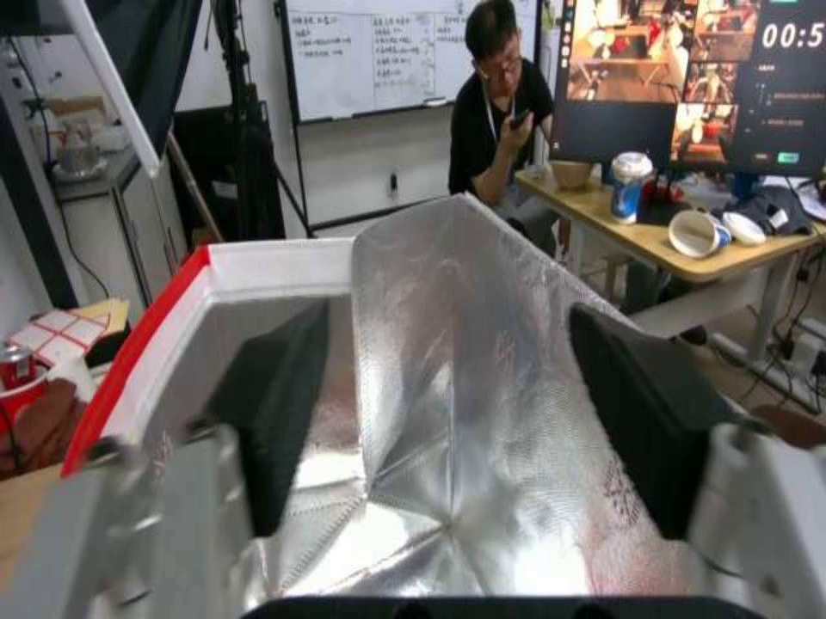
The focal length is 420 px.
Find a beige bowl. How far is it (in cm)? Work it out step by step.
Location: (575, 177)
Opposite edges: (554, 175), (589, 175)
Size in the image = 589 - 554 = 35 px
True size: about 10.7 cm
Distance from the camera = focal length * true size / size in the image = 420 * 10.7 / 35 = 128.4 cm
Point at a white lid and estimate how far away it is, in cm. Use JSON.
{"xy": [629, 166], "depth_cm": 101.4}
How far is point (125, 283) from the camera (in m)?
1.487
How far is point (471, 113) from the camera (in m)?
1.810
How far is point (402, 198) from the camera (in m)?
2.957
